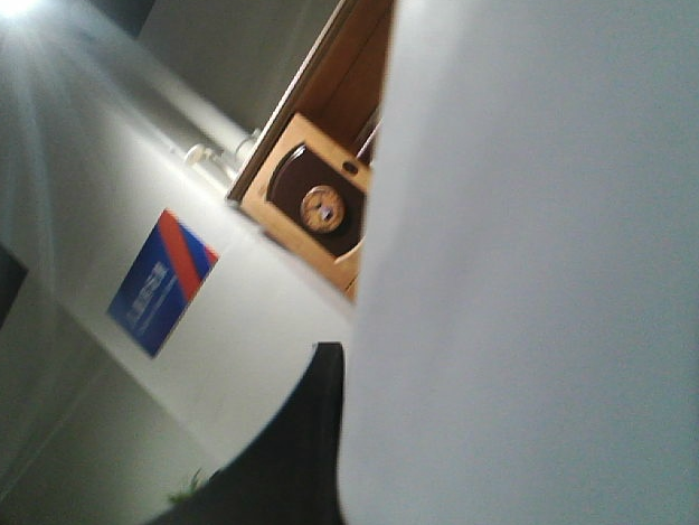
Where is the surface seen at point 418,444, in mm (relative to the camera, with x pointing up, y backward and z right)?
(-34, -105, 13)

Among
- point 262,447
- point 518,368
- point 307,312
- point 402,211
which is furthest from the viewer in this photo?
point 307,312

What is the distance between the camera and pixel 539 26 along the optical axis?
9.3 centimetres

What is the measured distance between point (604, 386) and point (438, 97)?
7.2 cm

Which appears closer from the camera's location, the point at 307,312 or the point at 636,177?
the point at 636,177

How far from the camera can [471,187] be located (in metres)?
0.12

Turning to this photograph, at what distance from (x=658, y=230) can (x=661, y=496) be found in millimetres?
40

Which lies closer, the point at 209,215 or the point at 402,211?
the point at 402,211

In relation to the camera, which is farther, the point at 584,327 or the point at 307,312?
the point at 307,312

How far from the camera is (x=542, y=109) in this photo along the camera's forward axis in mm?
102

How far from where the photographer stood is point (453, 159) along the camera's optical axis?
0.411 feet

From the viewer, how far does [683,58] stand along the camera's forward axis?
0.09m

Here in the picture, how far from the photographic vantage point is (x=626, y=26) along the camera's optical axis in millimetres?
84

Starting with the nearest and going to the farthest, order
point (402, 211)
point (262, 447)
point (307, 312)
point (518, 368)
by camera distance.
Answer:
point (262, 447) < point (518, 368) < point (402, 211) < point (307, 312)

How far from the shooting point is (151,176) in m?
2.12

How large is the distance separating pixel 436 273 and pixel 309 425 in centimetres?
4.7

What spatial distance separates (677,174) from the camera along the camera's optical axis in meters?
0.08

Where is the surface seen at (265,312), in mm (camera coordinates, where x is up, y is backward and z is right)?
(-186, -2056, -312)

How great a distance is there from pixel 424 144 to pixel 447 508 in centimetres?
8.1

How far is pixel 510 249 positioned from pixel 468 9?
0.04 meters

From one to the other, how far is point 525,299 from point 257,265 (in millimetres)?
1966

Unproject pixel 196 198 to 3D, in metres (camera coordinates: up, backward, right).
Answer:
(0.240, -2.070, -0.576)

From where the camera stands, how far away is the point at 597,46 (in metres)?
0.09
